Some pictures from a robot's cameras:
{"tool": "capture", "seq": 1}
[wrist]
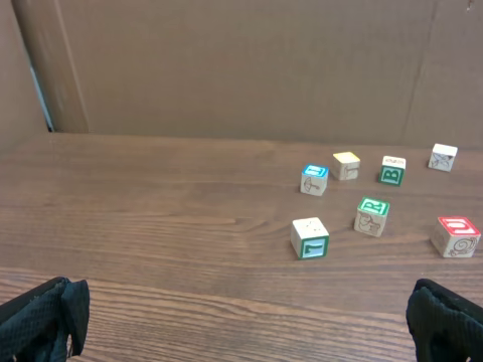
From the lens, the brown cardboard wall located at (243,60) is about 593 mm away.
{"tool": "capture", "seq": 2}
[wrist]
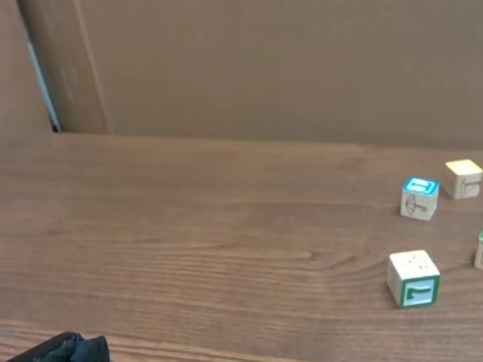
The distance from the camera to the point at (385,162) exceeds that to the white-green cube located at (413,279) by 237 mm.
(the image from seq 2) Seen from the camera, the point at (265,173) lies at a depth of 558 mm.
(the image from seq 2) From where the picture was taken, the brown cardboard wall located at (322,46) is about 599 mm away.
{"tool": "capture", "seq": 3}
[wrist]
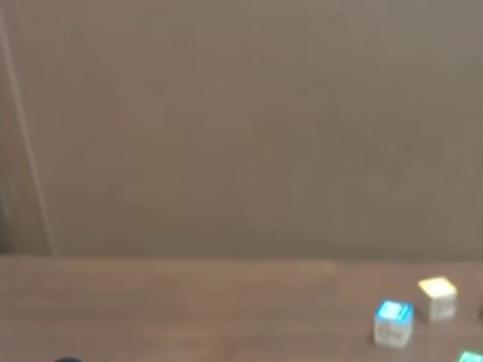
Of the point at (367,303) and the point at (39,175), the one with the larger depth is the point at (39,175).
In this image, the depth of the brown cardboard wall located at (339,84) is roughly 606 mm.
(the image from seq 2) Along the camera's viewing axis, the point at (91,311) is 370 mm out.
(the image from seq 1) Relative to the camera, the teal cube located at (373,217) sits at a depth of 366 mm.
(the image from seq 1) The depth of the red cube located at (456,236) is 331 mm.
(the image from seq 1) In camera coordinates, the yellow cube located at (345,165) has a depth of 476 mm.
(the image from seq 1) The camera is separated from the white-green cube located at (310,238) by 334 mm.
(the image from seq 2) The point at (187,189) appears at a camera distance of 541 mm.
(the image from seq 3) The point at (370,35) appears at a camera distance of 577 mm.
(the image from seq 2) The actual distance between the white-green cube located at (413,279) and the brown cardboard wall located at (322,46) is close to 380 mm.
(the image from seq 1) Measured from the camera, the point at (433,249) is 355 mm away.
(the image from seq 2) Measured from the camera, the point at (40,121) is 822 mm away.
